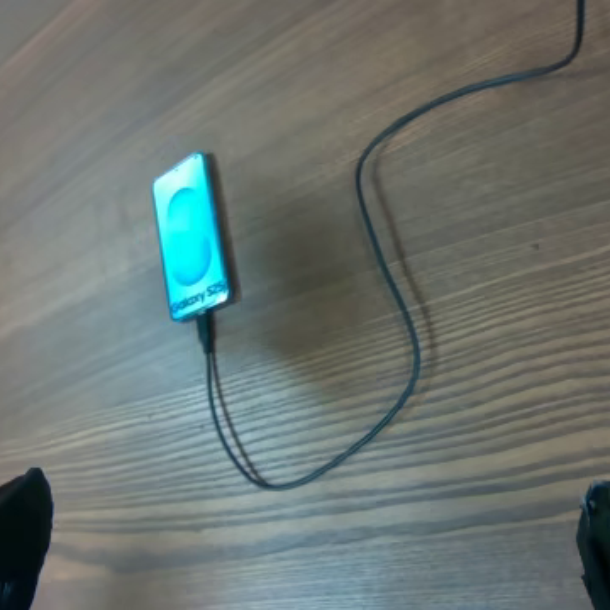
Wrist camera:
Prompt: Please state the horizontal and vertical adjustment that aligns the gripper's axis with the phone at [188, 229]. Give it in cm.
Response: 11.8 cm to the left, 7.4 cm down

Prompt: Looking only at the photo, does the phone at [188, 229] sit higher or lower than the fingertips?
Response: higher

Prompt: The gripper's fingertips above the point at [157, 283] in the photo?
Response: no

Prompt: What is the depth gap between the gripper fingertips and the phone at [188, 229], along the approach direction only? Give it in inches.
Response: about 16.0 in

